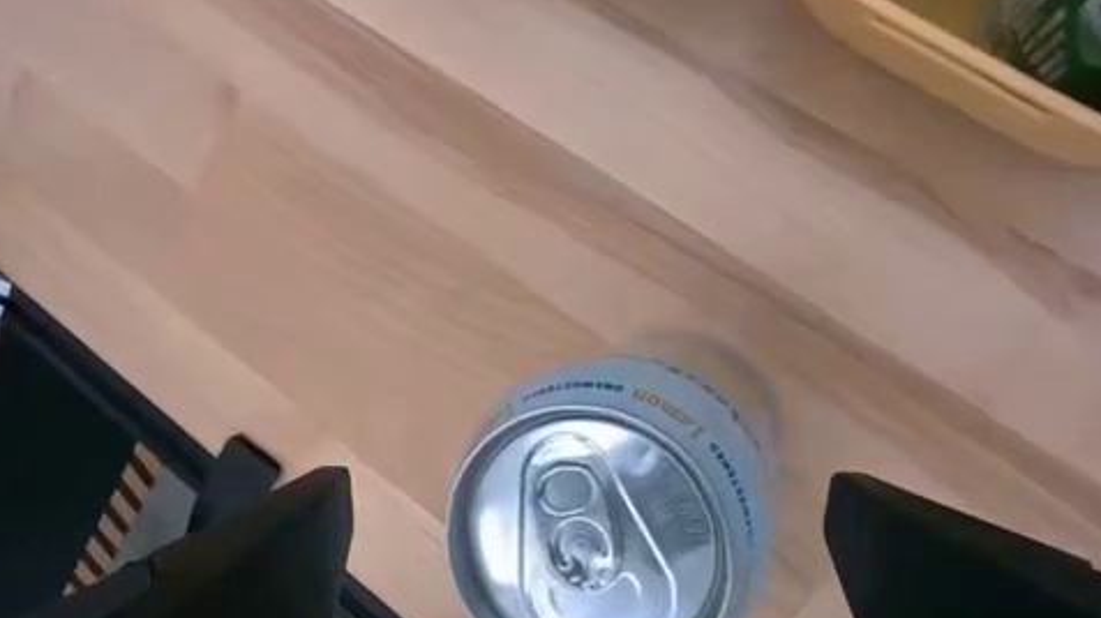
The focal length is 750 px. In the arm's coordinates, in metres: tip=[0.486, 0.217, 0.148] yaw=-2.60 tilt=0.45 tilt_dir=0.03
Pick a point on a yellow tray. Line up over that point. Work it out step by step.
Yellow tray: at (910, 19)
Where the gripper would land: (621, 460)
Gap right in the picture ≈ 0.042 m
Gap up in the picture ≈ 0.080 m
Picture right, in the arm's axes = (cos(yaw), sin(yaw)) = (cos(-2.60), sin(-2.60)) = (-0.857, -0.516)
Picture up, in the arm's axes = (-sin(yaw), cos(yaw)) = (0.516, -0.857)
Move = gap right × picture right + gap up × picture up = 0.042 × (-0.857, -0.516) + 0.080 × (0.516, -0.857) = (0.005, -0.090) m
Goal = tip + move = (0.486, 0.217) + (0.005, -0.090) = (0.491, 0.127) m
Length of the move = √(0.005² + (-0.090)²) = 0.090 m
Lined up before the move (within 0.02 m)? 0.090 ≥ 0.02, so no
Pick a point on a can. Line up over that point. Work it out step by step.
Can: at (605, 519)
Where the gripper would land: (621, 460)
Gap right in the picture ≈ -0.003 m
Gap up in the picture ≈ -0.010 m
Picture right, in the arm's axes = (cos(yaw), sin(yaw)) = (cos(-2.60), sin(-2.60)) = (-0.857, -0.516)
Picture up, in the arm's axes = (-sin(yaw), cos(yaw)) = (0.516, -0.857)
Move = gap right × picture right + gap up × picture up = -0.003 × (-0.857, -0.516) + (-0.010) × (0.516, -0.857) = (-0.003, 0.010) m
Goal = tip + move = (0.486, 0.217) + (-0.003, 0.010) = (0.483, 0.227) m
Length of the move = √((-0.003)² + 0.010²) = 0.010 m
Lined up before the move (within 0.02 m)? 0.010 < 0.02, so yes
